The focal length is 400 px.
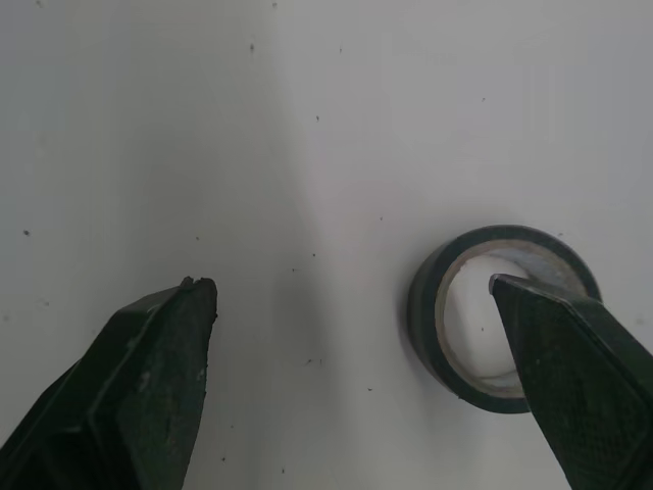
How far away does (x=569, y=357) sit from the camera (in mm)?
69

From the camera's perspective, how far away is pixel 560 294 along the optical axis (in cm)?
7.6

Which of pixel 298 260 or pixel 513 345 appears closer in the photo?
pixel 513 345

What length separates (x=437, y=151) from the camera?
0.129 m

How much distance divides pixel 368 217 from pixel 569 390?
7.1 centimetres

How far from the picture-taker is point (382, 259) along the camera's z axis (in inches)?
4.83

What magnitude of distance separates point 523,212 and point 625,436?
79 millimetres

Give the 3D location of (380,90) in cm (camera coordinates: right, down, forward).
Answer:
(1.8, -5.0, 13.2)

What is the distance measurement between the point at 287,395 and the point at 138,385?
0.063 m

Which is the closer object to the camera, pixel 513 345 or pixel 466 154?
pixel 513 345

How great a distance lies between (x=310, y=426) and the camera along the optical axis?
11.4 centimetres

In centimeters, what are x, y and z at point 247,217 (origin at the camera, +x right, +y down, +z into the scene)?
(-2.4, -0.8, 12.3)

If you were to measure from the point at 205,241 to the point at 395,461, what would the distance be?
84 millimetres

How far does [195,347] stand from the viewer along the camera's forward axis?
0.084 metres

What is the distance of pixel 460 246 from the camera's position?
0.369ft

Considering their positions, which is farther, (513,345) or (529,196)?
(529,196)

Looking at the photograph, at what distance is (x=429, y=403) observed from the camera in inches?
4.57

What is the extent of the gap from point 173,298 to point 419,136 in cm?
9.1

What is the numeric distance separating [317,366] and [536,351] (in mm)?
60

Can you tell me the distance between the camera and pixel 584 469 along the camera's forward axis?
6.6 centimetres

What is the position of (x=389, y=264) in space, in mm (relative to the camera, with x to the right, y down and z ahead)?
(19, 7, 123)
